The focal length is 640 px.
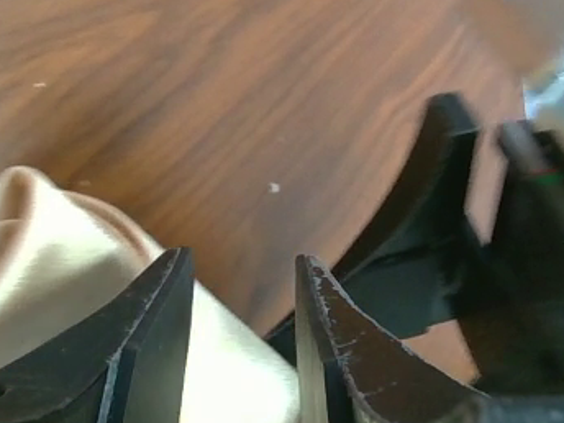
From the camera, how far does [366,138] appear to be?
0.335 metres

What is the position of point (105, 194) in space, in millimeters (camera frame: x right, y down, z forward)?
(-55, -6, 198)

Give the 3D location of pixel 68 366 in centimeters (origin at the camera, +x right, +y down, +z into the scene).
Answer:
(-2.7, 2.0, 8.3)

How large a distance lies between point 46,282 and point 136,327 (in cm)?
5.1

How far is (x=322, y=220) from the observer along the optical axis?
0.998 ft

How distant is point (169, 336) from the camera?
0.113 meters

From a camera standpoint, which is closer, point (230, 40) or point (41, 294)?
point (41, 294)

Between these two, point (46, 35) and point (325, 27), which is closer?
point (46, 35)

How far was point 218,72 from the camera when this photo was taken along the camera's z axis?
0.236 m

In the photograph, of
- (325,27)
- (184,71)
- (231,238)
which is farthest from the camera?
(325,27)

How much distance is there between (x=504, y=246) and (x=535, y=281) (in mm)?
17

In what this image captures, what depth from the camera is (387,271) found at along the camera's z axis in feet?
0.709

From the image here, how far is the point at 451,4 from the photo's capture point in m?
0.423

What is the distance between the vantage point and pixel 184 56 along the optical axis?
0.723ft

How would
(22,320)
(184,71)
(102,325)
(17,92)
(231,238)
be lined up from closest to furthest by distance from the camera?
(102,325)
(22,320)
(17,92)
(184,71)
(231,238)

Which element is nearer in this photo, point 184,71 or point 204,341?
point 204,341

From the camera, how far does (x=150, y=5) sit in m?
0.205

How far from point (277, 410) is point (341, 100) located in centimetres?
15.9

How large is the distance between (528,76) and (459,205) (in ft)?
0.288

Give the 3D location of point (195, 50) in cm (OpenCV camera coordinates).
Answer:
(-3.1, -5.8, 22.5)

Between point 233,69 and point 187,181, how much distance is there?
0.160 feet

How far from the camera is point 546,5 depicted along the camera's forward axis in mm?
125

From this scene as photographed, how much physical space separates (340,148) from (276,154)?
54 mm
